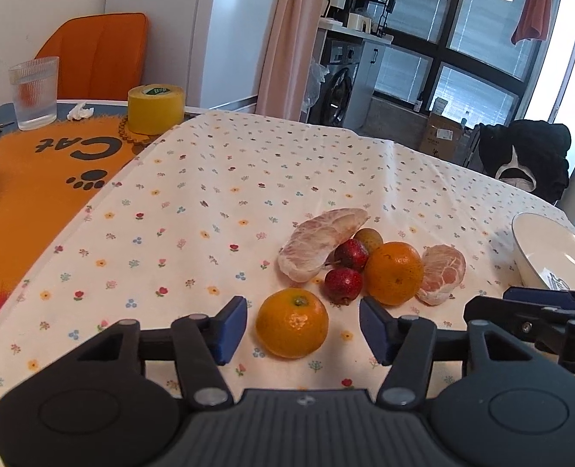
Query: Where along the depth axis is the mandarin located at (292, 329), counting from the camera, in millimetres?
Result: About 157 mm.
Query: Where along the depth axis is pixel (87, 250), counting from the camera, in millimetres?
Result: About 197 mm.
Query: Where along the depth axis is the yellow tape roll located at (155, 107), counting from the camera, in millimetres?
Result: About 356 mm.
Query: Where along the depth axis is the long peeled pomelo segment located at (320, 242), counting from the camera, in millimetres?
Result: About 220 mm.
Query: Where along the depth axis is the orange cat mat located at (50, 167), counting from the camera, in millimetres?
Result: About 279 mm.
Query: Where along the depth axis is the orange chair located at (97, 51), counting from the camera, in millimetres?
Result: About 751 mm.
